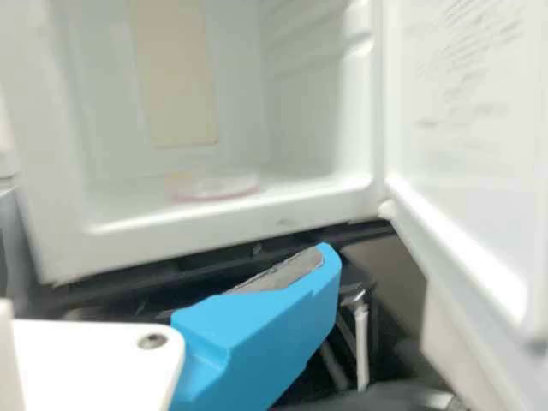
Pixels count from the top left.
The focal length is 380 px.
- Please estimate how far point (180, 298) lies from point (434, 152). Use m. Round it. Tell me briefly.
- A string stretched from point (180, 298) to point (434, 152) would measure 0.23 meters.
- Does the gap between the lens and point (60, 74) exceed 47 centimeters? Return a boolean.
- false
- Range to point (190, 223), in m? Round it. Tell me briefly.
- The depth of point (190, 223) is 0.32 meters.
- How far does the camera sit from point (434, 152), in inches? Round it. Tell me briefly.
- The camera sees point (434, 152) at a depth of 11 inches.
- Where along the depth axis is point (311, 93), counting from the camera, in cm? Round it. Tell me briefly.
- Point (311, 93) appears at a camera distance of 48 centimeters.
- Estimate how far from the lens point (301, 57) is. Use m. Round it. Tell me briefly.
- Seen from the camera, point (301, 57) lies at a depth of 0.49 meters.
